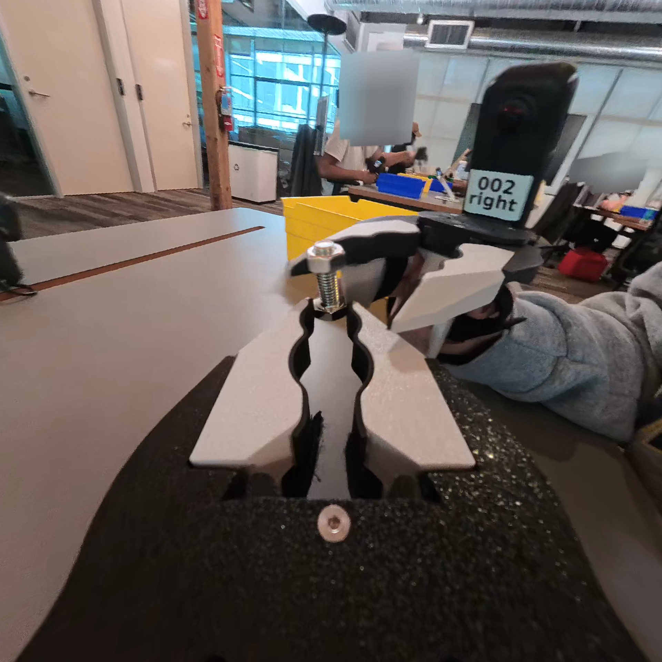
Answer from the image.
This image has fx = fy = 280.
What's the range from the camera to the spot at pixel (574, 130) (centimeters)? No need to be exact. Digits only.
433
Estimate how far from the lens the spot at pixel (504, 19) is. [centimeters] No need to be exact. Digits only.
427
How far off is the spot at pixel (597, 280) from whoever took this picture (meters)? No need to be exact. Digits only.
3.40
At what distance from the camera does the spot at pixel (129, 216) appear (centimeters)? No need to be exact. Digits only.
287
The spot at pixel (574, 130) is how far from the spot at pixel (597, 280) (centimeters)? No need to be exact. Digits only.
273
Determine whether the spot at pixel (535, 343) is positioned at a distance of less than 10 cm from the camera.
no
